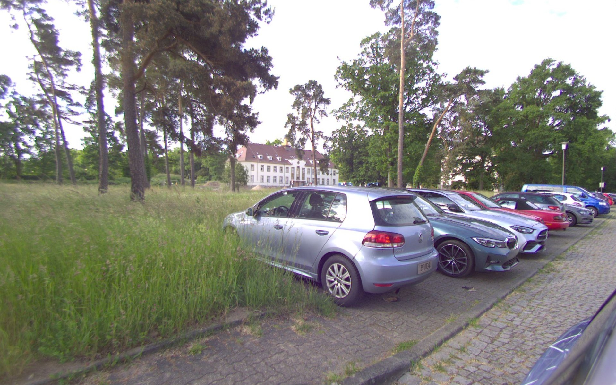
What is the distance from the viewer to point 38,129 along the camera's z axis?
79185 millimetres

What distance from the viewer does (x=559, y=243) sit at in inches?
366

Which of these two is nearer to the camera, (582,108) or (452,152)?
(452,152)

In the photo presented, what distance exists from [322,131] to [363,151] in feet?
63.6

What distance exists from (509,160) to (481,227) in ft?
195

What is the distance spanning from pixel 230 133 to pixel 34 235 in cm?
633

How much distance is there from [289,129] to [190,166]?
21.2m

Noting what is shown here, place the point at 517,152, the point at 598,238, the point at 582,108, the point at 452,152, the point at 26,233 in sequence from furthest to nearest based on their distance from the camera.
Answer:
1. the point at 582,108
2. the point at 517,152
3. the point at 452,152
4. the point at 598,238
5. the point at 26,233

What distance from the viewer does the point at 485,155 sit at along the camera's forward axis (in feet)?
181

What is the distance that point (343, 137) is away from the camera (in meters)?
79.4

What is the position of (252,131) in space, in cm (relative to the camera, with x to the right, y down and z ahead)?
(-154, -165, 955)

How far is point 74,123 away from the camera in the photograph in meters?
43.1

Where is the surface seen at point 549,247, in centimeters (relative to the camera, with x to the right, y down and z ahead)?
(656, 152, 852)

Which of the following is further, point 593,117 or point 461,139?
point 593,117

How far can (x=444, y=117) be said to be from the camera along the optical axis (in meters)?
50.7

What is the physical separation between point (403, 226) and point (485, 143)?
67566 millimetres

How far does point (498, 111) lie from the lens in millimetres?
54571

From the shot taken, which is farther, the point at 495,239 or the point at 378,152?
the point at 378,152

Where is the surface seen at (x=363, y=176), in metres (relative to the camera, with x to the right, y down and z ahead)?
(14.32, -2.75, 77.31)

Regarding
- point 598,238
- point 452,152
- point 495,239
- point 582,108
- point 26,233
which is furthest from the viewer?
point 582,108

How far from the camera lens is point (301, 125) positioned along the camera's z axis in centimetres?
6377

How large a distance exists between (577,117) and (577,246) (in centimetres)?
6675

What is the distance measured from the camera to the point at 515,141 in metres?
65.1
